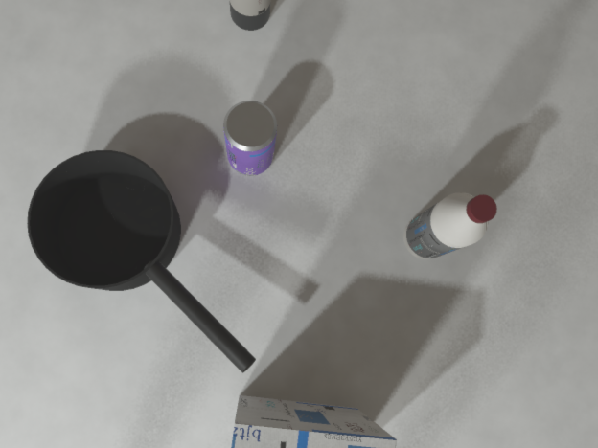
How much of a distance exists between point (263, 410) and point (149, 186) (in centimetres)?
34.4

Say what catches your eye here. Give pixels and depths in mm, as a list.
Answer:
- bottle (449, 225): 634 mm
- can (250, 137): 672 mm
- pot (117, 235): 754 mm

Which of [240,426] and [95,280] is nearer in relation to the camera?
[240,426]

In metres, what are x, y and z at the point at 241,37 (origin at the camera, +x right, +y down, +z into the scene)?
(-0.085, -0.280, 0.826)

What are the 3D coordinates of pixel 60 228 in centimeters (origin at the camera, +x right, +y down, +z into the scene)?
(-32.1, 0.6, 74.9)

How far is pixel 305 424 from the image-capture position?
0.563 meters

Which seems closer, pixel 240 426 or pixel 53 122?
pixel 240 426

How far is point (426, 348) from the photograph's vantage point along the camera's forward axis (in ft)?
2.511

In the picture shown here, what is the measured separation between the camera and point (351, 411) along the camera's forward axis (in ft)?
2.310

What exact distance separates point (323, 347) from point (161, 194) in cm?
30.8

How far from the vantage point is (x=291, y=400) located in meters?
0.738

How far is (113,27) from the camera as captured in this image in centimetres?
81.1

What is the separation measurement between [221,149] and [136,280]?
0.228m

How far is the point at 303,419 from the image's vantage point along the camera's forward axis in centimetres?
59.2

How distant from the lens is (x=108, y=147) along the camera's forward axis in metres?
0.779

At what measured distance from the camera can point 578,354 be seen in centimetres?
78.2

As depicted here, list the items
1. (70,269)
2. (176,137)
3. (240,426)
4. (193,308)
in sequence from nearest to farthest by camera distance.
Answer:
(240,426) < (193,308) < (70,269) < (176,137)

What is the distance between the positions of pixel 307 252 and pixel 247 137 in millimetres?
194
